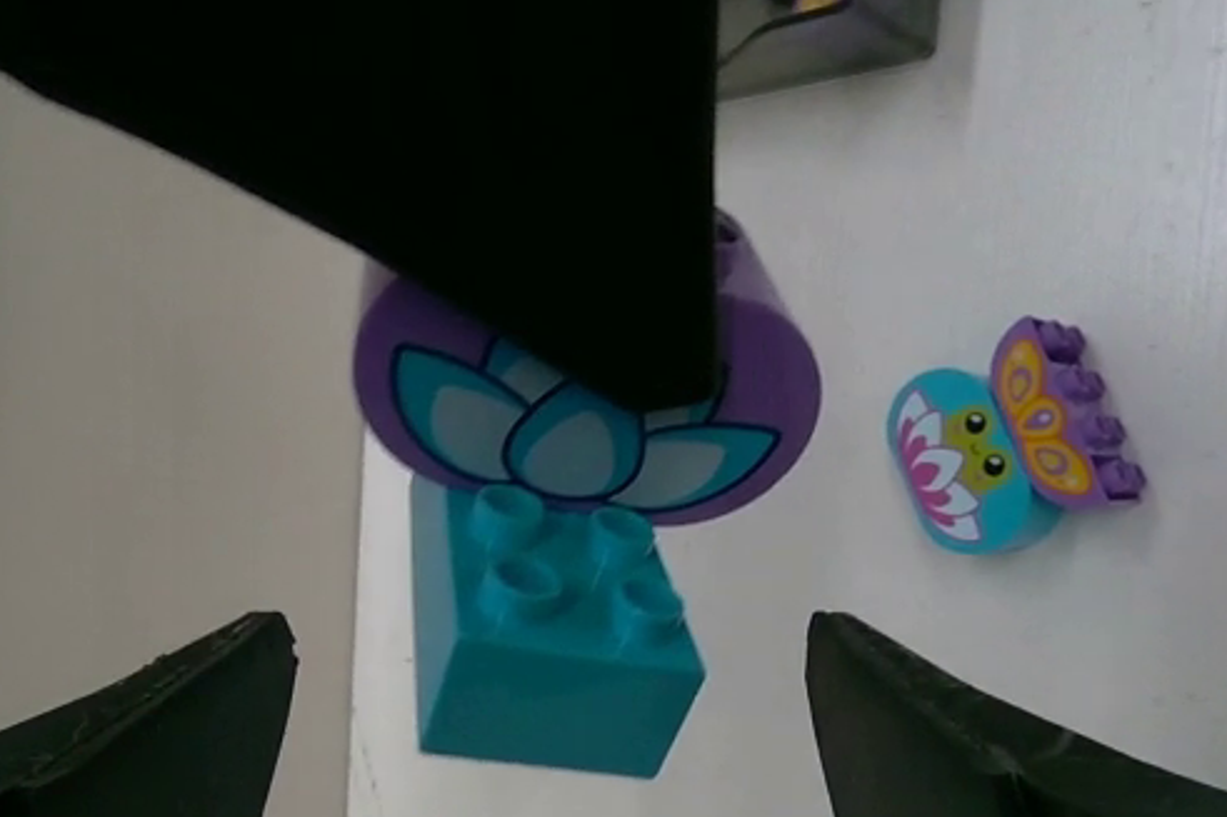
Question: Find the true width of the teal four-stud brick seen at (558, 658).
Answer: Measured across, the teal four-stud brick seen at (558, 658) comes to 3.6 centimeters.

